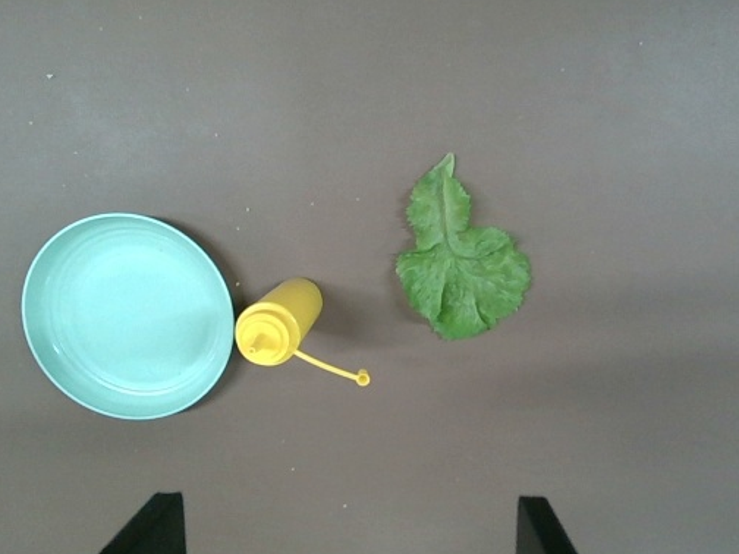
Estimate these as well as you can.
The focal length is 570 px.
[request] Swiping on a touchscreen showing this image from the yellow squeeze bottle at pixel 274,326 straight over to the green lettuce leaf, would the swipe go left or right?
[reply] right
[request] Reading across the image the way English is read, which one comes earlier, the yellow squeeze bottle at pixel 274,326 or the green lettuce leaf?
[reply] the yellow squeeze bottle
